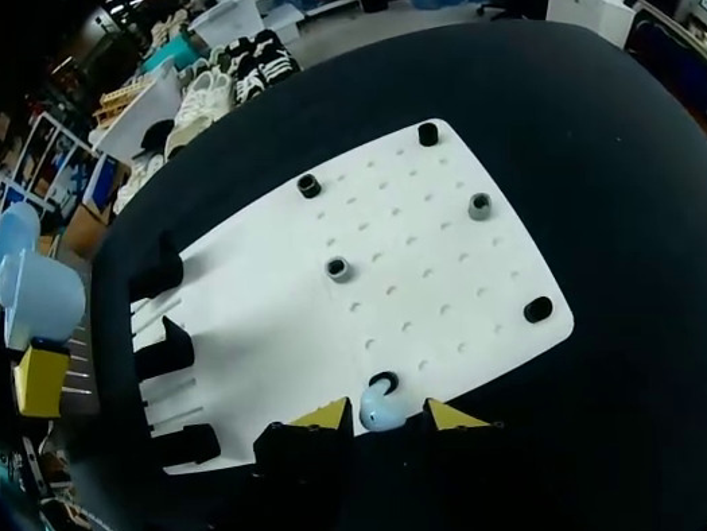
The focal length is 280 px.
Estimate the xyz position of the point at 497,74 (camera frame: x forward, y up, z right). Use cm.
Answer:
(18.8, 17.6, 12.0)

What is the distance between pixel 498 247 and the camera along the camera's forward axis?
5.16 inches

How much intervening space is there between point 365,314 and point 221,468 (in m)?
0.14

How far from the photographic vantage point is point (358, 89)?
21.8 cm

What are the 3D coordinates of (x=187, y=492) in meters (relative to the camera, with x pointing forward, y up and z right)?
(0.139, -0.168, -0.138)

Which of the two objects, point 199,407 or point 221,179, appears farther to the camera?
point 221,179

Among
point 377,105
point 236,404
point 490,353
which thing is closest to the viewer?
point 490,353

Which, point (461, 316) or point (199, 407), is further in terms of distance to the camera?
point (199, 407)

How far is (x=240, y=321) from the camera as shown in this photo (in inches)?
6.27

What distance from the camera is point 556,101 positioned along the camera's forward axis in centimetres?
16.4

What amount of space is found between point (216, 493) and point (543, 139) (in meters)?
0.34

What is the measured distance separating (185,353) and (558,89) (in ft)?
1.17

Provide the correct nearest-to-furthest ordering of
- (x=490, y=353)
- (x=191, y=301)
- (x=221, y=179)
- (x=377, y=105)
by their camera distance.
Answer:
(x=490, y=353)
(x=191, y=301)
(x=377, y=105)
(x=221, y=179)

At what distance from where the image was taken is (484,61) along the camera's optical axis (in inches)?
7.84

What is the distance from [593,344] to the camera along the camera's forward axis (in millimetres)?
107

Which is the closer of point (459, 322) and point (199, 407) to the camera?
point (459, 322)

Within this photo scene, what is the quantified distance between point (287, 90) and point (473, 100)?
182 millimetres

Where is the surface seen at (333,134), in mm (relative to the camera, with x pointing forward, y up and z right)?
(204, 102, -18)

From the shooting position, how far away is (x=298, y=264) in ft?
0.52

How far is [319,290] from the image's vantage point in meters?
0.15

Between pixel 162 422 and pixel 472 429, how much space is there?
0.698ft

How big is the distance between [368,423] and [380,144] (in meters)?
0.16

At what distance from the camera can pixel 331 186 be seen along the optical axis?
172 mm
